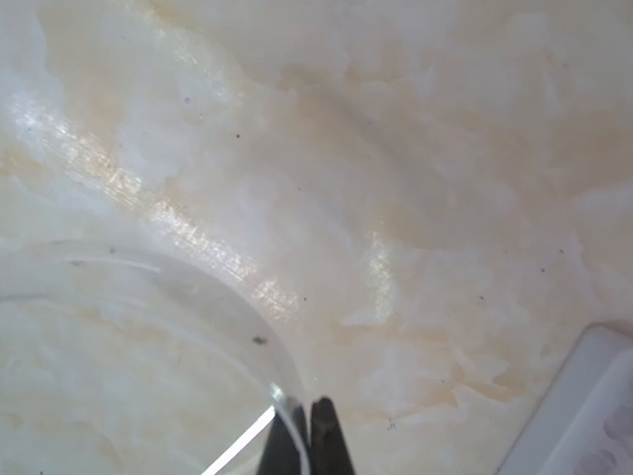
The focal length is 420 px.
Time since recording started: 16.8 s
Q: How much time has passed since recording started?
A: 16.8 s
Q: How far does the spot at [629, 458] lie from the point of view of this shot?
A: The spot at [629, 458] has a depth from the camera of 16.5 centimeters.
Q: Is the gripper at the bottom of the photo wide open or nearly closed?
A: Nearly closed
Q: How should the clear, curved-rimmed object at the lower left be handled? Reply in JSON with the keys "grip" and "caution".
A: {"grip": "hold it gently by the rim", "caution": "move slowly, as it may be breakable and its clear edges are hard to see"}
Q: Compare point [360, 463] with point [178, 196]: which one is closer to the camera?
A: Comparing point [360, 463] and point [178, 196], the smaller distance from the camera belongs to point [178, 196].
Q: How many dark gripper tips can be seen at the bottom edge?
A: Two
